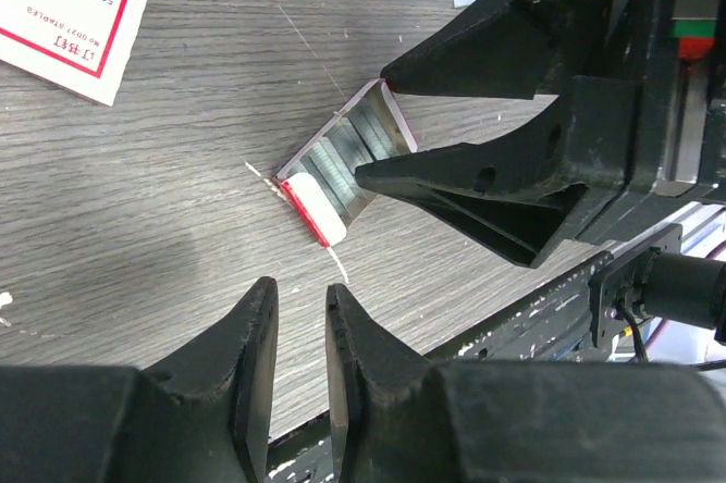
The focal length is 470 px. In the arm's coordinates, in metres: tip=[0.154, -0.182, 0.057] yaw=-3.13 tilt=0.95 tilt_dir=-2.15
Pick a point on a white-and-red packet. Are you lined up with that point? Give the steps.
White-and-red packet: pixel (53, 20)
Spot straight below the gripper: (226, 267)
Offset right in the image: about -0.059 m
Offset up in the image: about 0.079 m
Image right, in the arm's axes = (cos(yaw), sin(yaw)) = (cos(-3.13), sin(-3.13)) = (-1.000, -0.012)
Image up, in the arm's axes = (-sin(yaw), cos(yaw)) = (0.012, -1.000)
Move = offset right * image right + offset up * image up = -0.059 * (-1.000, -0.012) + 0.079 * (0.012, -1.000) = (0.060, -0.078) m
Goal = tip + move = (0.154, -0.182) + (0.060, -0.078) = (0.214, -0.260) m
Length of the move = sqrt(0.060^2 + (-0.078)^2) = 0.098 m
Lined up (within 0.02 m)? 0.098 >= 0.02, so no
